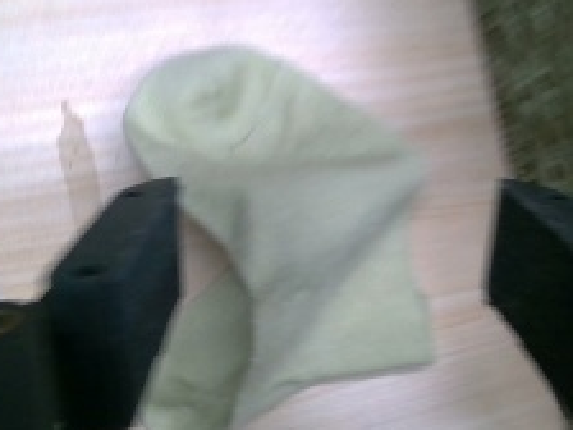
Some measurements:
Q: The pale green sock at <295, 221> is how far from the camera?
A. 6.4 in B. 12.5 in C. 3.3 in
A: A
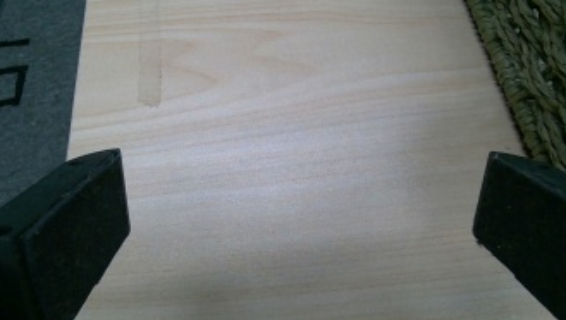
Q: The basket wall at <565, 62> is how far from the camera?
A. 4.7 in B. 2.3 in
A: A
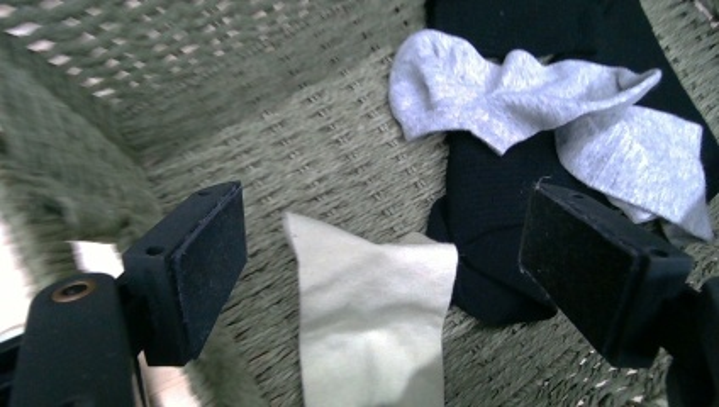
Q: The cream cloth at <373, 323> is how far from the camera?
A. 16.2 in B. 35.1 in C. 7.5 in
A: C
